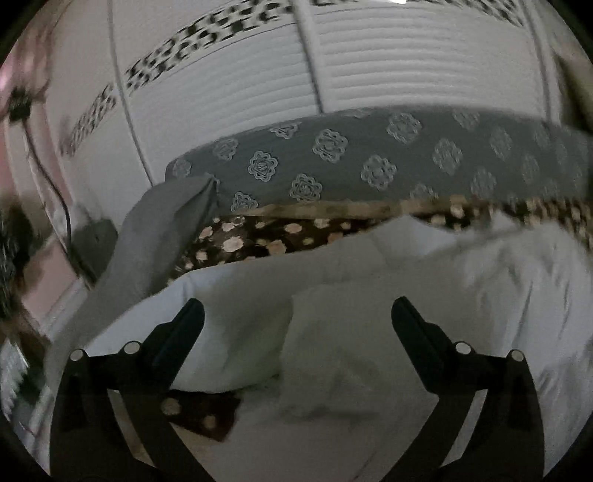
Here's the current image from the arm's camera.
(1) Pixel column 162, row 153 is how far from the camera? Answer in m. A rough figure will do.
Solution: Roughly 0.94 m
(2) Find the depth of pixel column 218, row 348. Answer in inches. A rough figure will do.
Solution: Roughly 8 in
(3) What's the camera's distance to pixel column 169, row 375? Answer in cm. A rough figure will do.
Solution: Roughly 7 cm
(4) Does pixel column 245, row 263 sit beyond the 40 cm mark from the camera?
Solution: No
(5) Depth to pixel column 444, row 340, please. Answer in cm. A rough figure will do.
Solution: Roughly 7 cm
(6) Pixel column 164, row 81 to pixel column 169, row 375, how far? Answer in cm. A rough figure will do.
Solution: Roughly 113 cm
